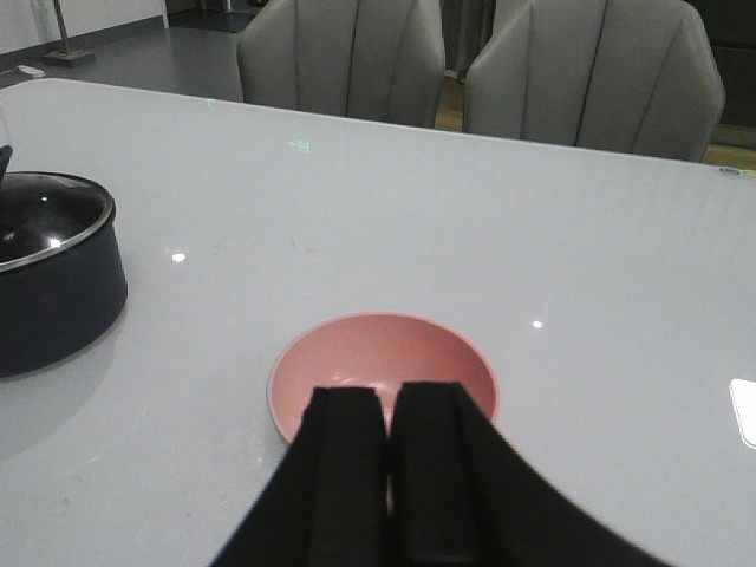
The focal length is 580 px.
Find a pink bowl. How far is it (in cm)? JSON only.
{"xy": [379, 351], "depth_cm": 40.4}
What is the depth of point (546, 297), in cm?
52.8
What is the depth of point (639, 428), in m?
0.40
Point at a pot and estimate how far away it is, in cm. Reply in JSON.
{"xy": [62, 271], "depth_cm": 39.7}
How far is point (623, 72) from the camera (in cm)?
118.3
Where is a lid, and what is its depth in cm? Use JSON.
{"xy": [51, 212], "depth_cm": 43.3}
